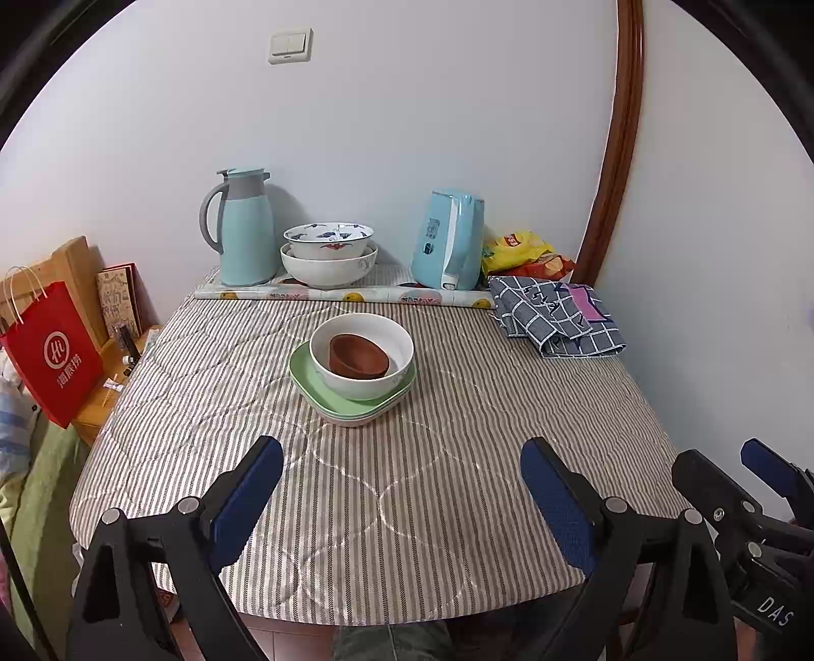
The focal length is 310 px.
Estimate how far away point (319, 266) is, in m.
0.517
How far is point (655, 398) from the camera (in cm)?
54.0
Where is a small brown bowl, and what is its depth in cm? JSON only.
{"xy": [354, 356], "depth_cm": 37.3}
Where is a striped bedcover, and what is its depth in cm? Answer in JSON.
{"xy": [405, 517], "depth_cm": 28.1}
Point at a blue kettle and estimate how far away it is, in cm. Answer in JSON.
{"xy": [451, 237], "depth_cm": 55.2}
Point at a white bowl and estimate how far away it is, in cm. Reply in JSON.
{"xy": [382, 331], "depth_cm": 40.3}
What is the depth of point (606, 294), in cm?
71.2
